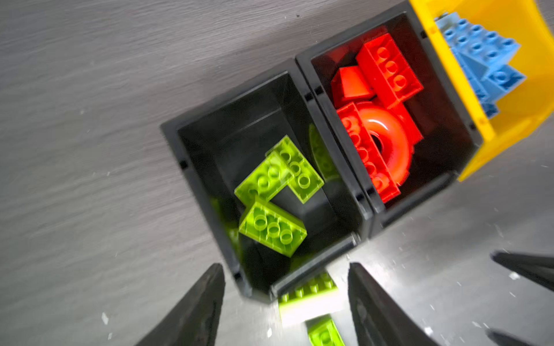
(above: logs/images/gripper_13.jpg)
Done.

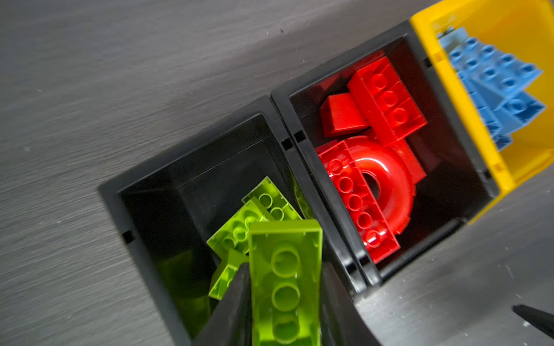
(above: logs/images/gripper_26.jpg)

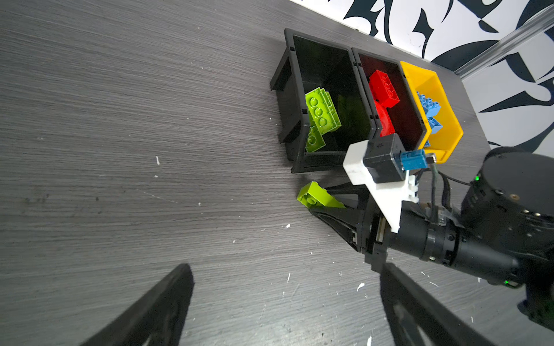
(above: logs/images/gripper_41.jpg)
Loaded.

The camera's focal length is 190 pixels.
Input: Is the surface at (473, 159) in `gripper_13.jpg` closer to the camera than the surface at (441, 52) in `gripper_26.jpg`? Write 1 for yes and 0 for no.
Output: 0
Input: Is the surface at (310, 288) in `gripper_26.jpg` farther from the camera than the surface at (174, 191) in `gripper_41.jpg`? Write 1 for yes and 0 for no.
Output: 0
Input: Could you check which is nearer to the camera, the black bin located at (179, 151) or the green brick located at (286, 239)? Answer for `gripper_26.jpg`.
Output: The green brick
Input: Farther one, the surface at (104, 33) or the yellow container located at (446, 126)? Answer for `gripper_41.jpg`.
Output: The yellow container located at (446, 126)
